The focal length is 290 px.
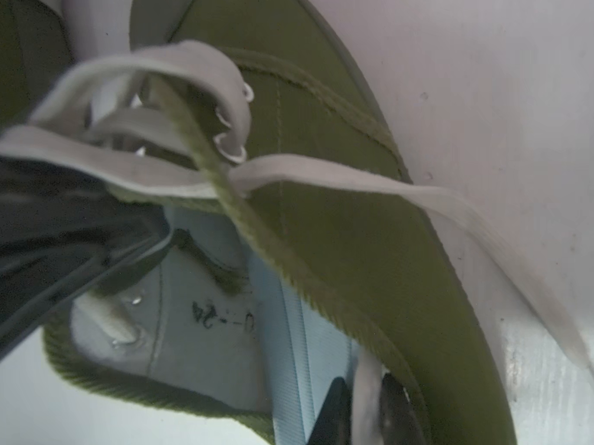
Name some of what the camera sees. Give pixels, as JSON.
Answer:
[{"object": "light blue insole", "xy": [304, 359]}]

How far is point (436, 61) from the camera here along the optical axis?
0.374 ft

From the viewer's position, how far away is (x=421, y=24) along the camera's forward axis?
0.12 m

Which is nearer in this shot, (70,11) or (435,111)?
(435,111)

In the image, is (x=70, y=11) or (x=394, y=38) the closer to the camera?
(x=394, y=38)

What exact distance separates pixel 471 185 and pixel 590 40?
2.35 inches

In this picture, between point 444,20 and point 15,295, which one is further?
point 444,20

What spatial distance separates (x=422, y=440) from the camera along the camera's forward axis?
6.3 centimetres

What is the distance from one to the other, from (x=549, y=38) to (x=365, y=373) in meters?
0.13

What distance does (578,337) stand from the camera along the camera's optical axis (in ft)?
0.33

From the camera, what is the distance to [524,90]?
100 mm

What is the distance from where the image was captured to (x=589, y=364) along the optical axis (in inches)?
3.91

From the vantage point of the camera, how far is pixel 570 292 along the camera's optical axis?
10.0cm

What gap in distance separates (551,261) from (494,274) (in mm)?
21

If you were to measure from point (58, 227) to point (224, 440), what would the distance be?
19.8 cm

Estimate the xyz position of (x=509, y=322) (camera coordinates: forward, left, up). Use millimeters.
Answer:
(112, -89, -39)

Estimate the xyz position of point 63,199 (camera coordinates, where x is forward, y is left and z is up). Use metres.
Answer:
(0.069, 0.048, 0.004)

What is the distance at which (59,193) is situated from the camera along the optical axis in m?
0.07
